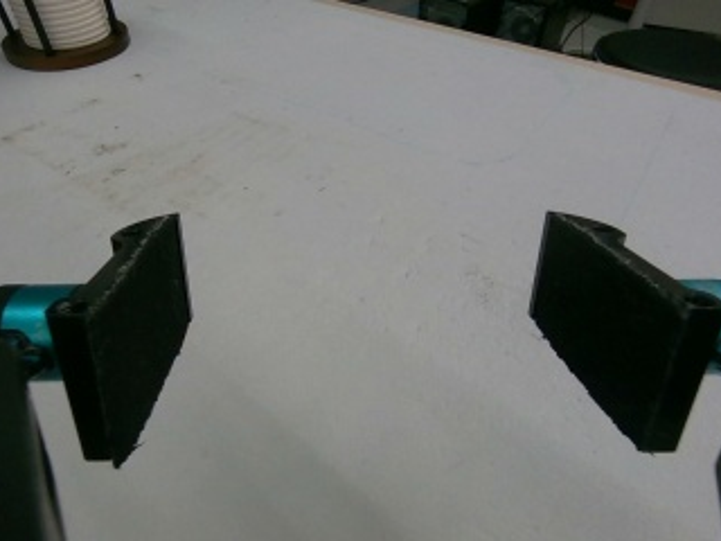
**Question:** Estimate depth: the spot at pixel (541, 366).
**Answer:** 20.4 centimetres.

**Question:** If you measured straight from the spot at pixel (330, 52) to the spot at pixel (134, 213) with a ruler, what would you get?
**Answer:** 25.5 centimetres.

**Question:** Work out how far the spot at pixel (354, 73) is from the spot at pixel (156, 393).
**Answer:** 36.5 centimetres.

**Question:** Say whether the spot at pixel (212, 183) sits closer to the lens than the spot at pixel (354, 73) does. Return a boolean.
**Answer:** True

